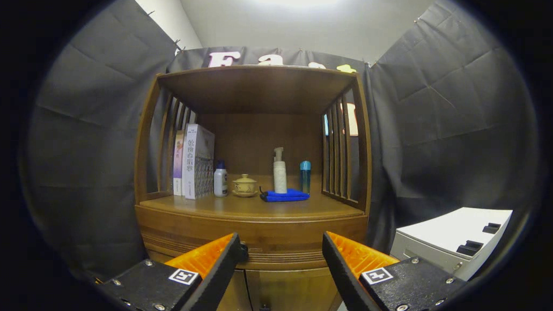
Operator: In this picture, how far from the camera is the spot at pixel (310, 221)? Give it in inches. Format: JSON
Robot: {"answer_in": 13}
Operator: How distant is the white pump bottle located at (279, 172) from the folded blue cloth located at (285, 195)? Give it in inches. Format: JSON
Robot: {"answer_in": 5}
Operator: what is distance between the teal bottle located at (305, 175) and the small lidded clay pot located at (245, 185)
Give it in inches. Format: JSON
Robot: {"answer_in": 8}
